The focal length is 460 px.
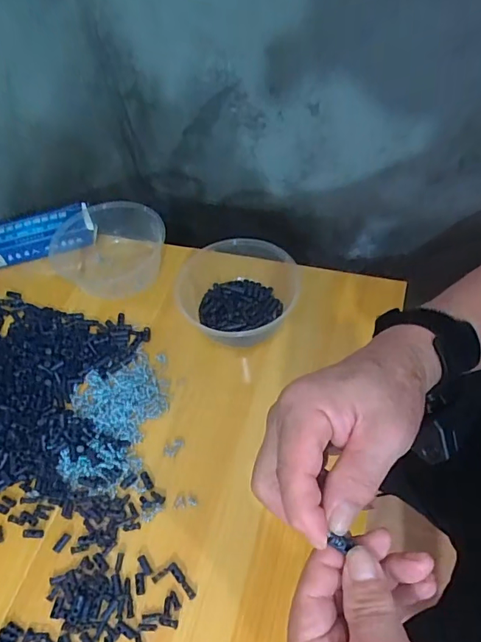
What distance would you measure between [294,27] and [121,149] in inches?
14.22

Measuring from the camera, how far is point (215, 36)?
2.513 feet

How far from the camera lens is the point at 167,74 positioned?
2.717ft

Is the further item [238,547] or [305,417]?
[238,547]

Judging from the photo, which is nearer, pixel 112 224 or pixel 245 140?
pixel 112 224

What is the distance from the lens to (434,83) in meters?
0.774

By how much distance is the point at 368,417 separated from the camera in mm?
230

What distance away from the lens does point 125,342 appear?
0.552 meters

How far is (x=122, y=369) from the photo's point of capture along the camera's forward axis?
526 mm

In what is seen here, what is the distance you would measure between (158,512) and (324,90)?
2.280 feet

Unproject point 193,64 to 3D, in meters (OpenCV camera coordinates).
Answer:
(-0.074, -0.398, 0.803)

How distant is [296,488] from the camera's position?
0.216m

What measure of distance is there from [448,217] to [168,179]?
0.563 metres

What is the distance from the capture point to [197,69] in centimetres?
80.8

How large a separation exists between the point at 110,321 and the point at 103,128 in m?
0.452

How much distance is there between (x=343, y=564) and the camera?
22.2cm

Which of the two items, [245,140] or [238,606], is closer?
[238,606]

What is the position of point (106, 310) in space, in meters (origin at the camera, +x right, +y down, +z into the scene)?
(-0.167, -0.009, 0.587)

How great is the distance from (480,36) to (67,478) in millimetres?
797

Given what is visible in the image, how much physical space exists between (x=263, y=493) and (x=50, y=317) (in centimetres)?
43.6

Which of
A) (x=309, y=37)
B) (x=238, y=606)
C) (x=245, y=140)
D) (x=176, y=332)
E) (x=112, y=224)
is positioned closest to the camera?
(x=238, y=606)

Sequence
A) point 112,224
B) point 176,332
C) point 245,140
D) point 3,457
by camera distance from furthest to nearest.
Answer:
point 245,140, point 112,224, point 176,332, point 3,457

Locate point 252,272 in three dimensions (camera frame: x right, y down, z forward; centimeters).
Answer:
(1.7, -5.6, 59.7)
